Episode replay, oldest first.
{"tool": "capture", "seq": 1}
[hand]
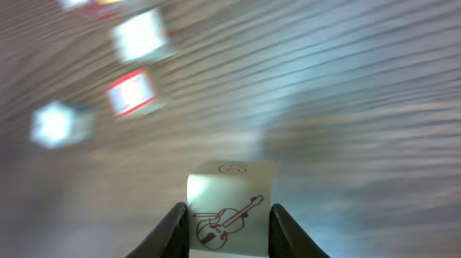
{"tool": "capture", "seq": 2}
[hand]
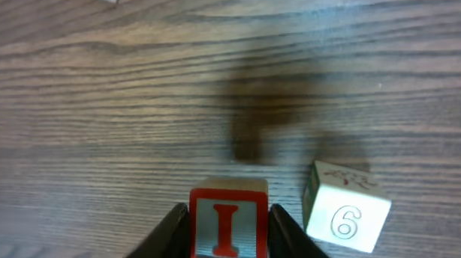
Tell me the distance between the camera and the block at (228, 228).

About 8.4 centimetres

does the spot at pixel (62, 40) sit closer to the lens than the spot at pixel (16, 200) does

Yes

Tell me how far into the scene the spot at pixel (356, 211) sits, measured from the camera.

About 10.7 centimetres

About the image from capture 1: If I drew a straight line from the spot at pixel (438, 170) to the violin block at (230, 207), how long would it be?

About 16.4 centimetres

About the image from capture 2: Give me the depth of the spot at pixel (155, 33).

About 13.9 centimetres

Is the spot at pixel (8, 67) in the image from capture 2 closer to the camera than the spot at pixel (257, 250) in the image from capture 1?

No

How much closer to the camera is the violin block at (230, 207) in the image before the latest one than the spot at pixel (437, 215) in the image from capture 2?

4.3 centimetres

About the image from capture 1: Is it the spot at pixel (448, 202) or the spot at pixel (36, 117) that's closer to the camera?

The spot at pixel (448, 202)

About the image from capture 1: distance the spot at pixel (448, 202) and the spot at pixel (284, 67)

About 14.7 centimetres

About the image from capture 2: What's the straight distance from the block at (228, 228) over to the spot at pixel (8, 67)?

About 19.5 centimetres

